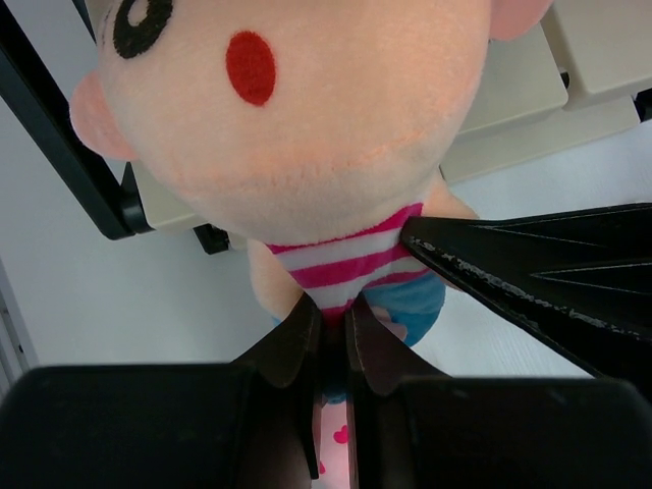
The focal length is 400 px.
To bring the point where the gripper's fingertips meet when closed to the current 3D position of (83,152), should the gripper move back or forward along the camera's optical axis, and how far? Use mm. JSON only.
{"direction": "forward", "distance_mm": 33}

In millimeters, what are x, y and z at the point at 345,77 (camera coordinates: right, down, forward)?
(3, -35, 84)

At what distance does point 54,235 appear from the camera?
41.7 centimetres

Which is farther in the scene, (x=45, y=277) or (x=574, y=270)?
(x=45, y=277)

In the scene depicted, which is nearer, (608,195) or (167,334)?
(167,334)

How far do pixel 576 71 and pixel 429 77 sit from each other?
176 millimetres

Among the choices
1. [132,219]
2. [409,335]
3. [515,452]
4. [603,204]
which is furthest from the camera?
[603,204]

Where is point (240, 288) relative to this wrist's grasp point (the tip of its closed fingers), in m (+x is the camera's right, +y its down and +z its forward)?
(-0.097, 0.027, 0.275)

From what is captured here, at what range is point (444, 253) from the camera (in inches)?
4.35

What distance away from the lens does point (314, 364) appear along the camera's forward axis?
0.08 meters

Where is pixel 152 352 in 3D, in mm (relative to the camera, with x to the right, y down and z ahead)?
(-188, 113, 415)

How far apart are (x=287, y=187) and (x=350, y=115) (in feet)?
0.07

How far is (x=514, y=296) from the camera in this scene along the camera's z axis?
0.329 ft

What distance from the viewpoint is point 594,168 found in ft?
1.49

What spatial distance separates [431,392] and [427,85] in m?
0.07

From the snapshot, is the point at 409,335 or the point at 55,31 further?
the point at 55,31

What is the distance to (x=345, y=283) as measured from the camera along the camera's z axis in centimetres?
11.8

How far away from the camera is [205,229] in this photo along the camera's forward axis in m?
0.40

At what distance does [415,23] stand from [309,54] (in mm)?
23

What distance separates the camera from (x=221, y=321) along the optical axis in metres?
0.42

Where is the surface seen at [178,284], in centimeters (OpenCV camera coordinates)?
(-16.2, 4.2, 42.1)

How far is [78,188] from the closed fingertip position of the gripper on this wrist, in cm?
13.5

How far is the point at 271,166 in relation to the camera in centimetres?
8.6

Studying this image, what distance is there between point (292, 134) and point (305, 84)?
0.036 ft

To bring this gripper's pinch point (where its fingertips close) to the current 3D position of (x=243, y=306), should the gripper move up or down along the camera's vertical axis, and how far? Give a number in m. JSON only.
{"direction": "down", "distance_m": 0.046}

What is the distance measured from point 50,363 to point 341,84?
466 millimetres

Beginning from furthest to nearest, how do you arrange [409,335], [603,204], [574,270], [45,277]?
1. [603,204]
2. [45,277]
3. [409,335]
4. [574,270]
